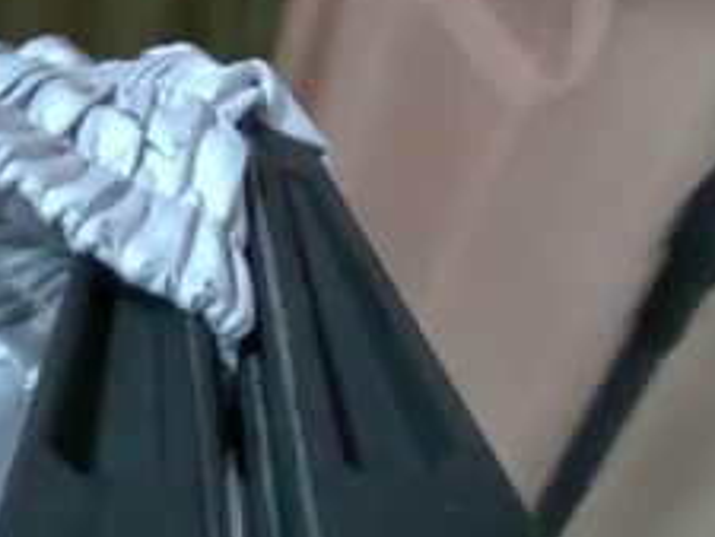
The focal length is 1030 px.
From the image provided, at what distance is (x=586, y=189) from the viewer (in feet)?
2.876

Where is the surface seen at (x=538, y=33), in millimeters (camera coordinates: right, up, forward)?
(133, 178, 812)

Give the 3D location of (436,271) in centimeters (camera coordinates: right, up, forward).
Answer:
(6.7, -0.2, 95.3)

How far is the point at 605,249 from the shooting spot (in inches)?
35.50

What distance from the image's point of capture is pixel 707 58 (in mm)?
795

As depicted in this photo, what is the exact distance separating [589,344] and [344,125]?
0.283m

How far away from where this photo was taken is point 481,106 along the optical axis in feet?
2.806

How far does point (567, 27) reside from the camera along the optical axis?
804 mm

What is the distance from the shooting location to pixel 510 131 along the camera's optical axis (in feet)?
2.835

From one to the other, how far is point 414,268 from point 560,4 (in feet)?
0.887

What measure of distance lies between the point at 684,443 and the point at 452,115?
36.3 centimetres

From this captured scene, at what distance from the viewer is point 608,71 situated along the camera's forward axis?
81.7 centimetres

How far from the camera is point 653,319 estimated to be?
56.1 centimetres

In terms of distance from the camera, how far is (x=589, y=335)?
948 mm

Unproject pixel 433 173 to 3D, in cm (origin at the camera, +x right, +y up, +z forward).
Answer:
(6.1, 8.1, 89.9)
